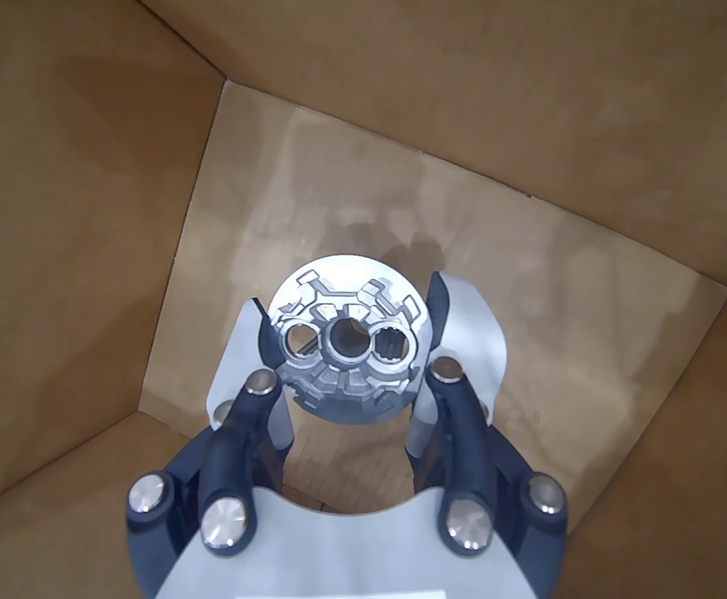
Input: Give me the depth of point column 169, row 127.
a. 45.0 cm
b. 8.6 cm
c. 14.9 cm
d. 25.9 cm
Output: c
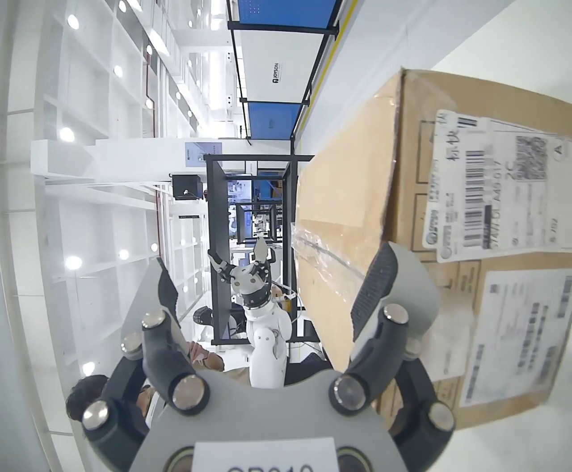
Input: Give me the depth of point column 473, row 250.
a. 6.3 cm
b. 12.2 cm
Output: b
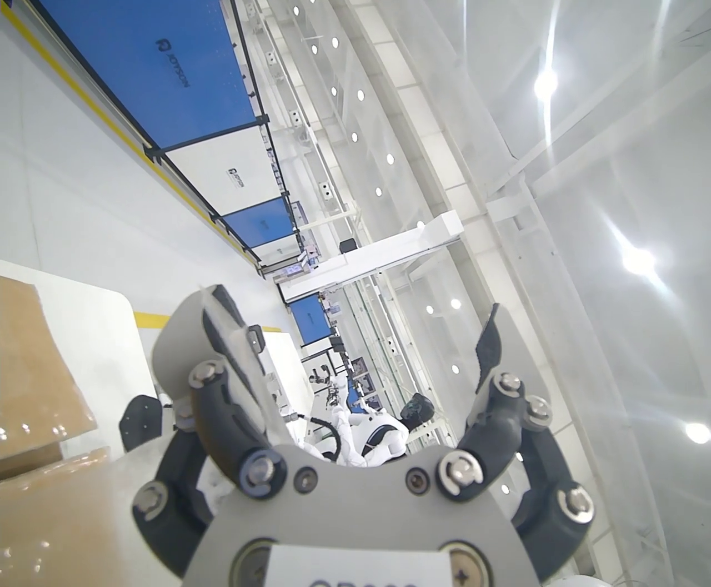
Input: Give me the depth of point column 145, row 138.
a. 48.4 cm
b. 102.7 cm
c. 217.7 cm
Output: c
